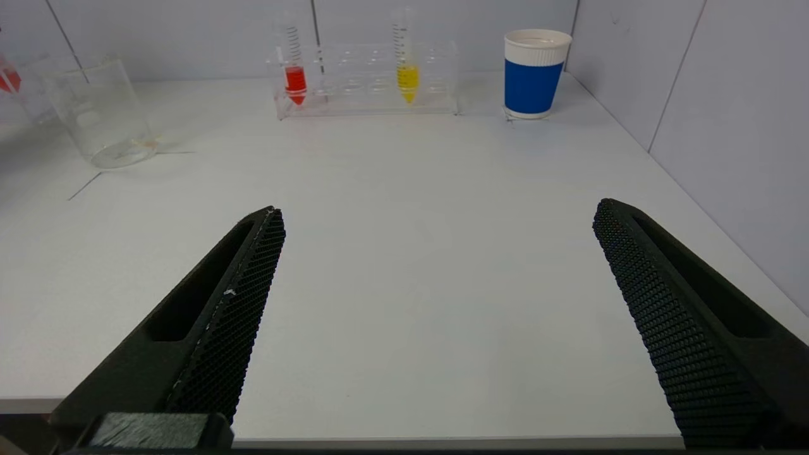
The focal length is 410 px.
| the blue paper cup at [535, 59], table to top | 9.3 centimeters |
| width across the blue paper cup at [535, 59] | 6.4 centimeters |
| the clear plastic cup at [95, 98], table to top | 10.4 centimeters |
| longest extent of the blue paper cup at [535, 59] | 10.9 centimeters |
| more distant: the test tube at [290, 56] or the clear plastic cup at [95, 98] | The test tube |
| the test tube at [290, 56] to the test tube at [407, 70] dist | 14.7 centimeters |
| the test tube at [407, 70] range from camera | 51.0 centimeters |
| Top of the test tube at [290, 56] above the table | 11.0 centimeters |
